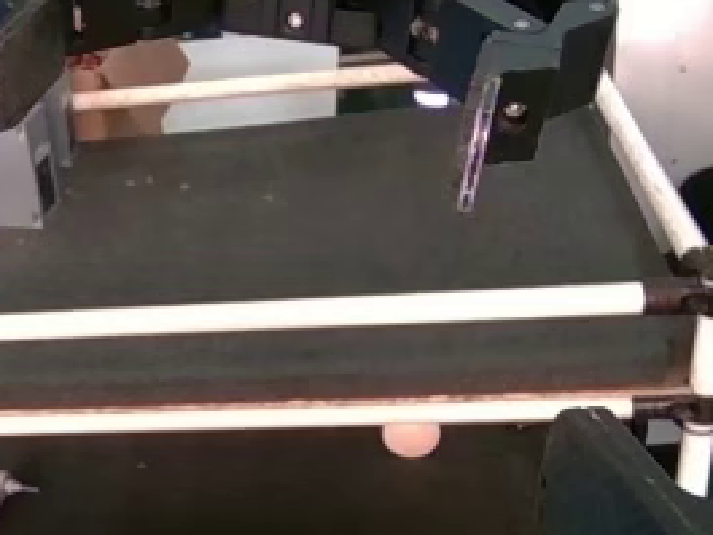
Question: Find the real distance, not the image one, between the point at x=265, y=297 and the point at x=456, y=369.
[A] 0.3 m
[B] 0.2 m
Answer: B

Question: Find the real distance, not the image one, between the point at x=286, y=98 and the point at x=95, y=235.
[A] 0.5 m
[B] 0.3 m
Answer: A

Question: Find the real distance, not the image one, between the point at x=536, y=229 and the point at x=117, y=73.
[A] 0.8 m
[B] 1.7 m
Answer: A

